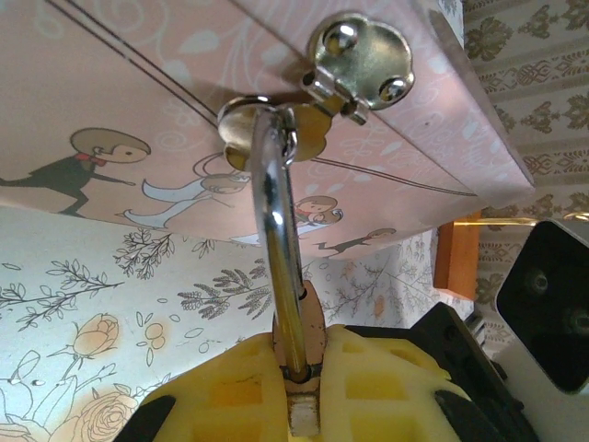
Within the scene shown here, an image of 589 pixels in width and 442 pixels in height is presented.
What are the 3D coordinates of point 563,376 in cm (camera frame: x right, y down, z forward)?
(8.4, 4.9, 11.2)

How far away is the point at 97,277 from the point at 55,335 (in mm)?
27

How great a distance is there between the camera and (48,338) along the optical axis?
0.461ft

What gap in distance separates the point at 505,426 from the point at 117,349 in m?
0.16

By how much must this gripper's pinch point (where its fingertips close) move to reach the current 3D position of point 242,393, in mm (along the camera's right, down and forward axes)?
(-13, 0, -23)

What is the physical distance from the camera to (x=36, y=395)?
0.14 meters

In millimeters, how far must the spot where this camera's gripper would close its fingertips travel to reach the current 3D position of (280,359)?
19

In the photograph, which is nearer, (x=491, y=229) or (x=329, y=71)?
(x=329, y=71)

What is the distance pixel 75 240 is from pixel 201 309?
72mm

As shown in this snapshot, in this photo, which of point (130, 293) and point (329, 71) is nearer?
point (329, 71)

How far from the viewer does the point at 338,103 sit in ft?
0.21

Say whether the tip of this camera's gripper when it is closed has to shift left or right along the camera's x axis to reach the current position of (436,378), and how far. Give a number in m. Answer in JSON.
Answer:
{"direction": "right", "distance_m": 0.025}

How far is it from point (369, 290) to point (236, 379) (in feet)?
0.89

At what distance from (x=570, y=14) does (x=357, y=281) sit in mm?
529

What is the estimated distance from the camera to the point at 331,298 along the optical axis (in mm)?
284

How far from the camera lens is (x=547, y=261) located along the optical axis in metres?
0.12

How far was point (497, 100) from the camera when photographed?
0.58 meters

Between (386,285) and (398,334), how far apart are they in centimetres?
22.2

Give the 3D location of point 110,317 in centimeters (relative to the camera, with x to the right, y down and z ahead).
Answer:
(-8.3, 4.3, 15.8)

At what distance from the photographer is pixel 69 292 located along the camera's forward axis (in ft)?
0.48

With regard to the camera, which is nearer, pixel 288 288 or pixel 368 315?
pixel 288 288

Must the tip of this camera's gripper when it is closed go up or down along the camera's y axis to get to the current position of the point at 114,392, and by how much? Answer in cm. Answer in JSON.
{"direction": "down", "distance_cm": 4.2}

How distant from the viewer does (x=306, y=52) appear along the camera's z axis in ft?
0.19

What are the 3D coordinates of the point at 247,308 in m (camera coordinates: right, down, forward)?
(-0.031, 0.053, 0.218)

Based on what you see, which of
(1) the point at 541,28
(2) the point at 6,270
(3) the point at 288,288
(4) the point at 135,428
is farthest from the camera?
(1) the point at 541,28

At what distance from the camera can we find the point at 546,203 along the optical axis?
1.822ft

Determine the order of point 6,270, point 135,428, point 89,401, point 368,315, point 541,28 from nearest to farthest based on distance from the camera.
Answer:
point 135,428 < point 6,270 < point 89,401 < point 368,315 < point 541,28
